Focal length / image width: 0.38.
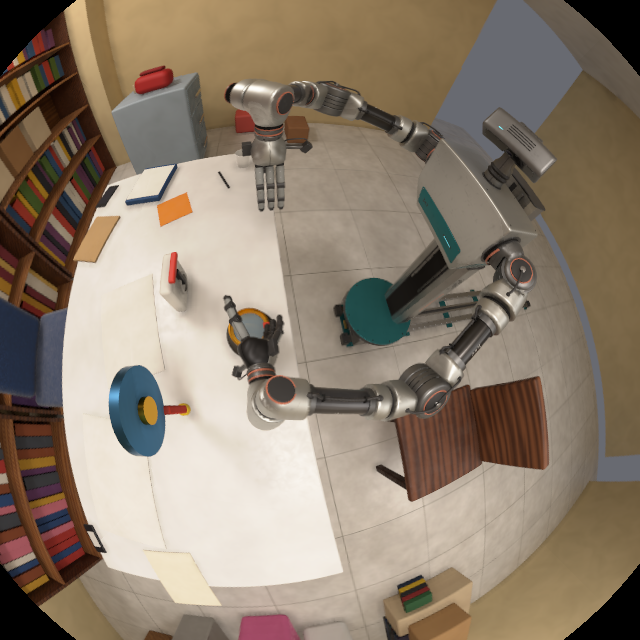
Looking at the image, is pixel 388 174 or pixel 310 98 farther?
pixel 388 174

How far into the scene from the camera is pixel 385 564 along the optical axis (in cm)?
107.6

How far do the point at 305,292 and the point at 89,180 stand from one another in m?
2.82

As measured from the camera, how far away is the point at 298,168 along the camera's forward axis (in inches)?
82.56

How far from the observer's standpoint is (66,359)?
55.4 cm

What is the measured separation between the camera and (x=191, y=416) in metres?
0.61

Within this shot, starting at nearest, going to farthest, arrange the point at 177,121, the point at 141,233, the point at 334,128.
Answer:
the point at 141,233, the point at 177,121, the point at 334,128

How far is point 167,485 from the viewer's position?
517 millimetres

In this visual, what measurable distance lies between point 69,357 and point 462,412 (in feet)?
5.82

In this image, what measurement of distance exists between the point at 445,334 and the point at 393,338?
66.6 cm

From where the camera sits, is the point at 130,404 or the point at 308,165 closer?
the point at 130,404

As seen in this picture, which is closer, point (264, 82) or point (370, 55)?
point (264, 82)

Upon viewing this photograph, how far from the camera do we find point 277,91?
0.915 feet

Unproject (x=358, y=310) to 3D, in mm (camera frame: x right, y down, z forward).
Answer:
(224, -55, 1400)

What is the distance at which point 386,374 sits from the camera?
1.56m

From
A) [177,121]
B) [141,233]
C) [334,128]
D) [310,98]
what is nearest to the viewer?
[310,98]

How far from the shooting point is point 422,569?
3.487ft

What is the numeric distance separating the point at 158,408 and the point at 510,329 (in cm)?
269.7

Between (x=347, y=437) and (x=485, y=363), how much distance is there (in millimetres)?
1342

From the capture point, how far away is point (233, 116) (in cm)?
214.6

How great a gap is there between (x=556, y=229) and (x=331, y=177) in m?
4.49

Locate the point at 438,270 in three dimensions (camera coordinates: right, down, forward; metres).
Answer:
(0.508, -0.212, 0.940)

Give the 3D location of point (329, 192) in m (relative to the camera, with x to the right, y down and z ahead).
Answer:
(0.088, -1.181, 2.032)
